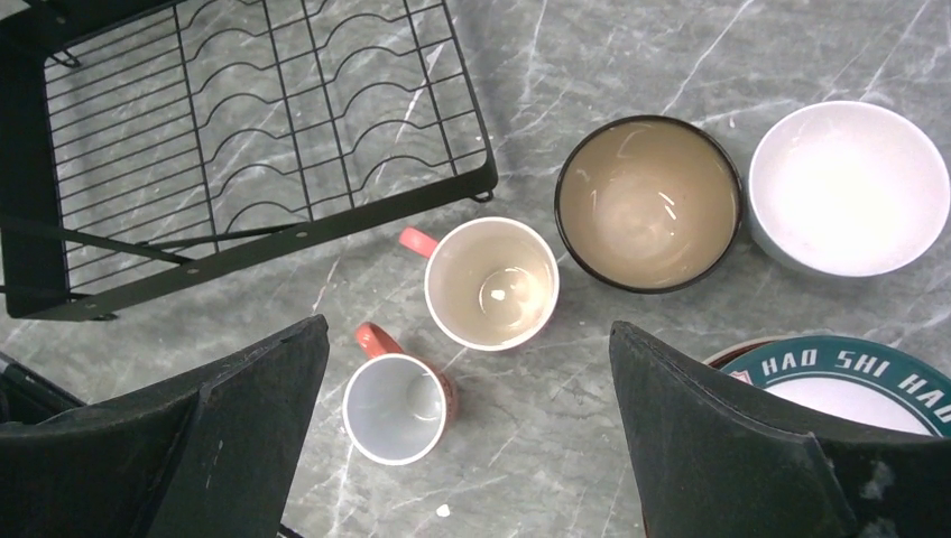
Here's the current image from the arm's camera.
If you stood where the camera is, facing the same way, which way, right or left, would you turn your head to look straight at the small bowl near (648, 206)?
right
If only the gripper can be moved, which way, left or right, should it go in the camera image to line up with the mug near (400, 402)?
left
